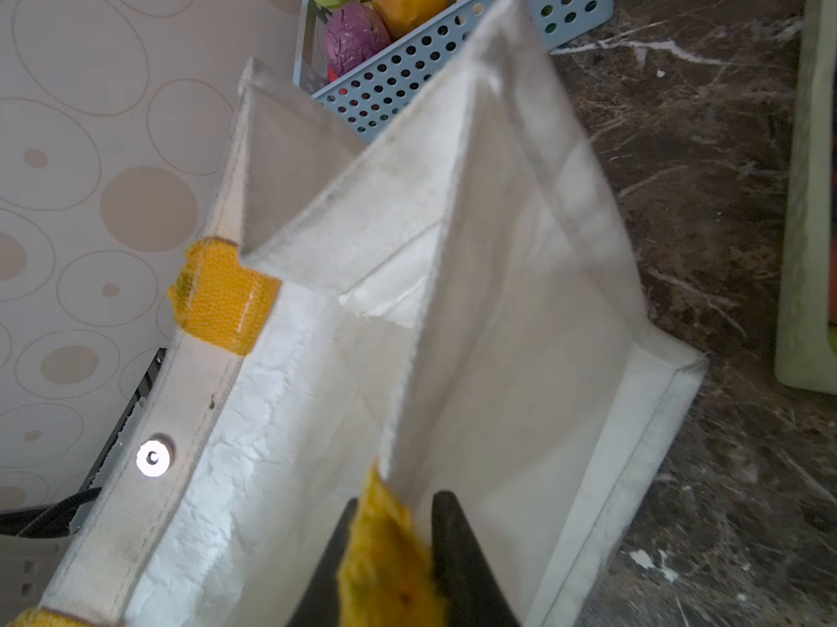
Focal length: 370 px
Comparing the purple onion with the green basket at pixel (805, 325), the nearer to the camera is the green basket.
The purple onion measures 5.4 centimetres across.
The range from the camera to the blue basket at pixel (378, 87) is 34.2 centimetres.
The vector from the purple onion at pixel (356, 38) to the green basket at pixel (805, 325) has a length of 33.3 centimetres.
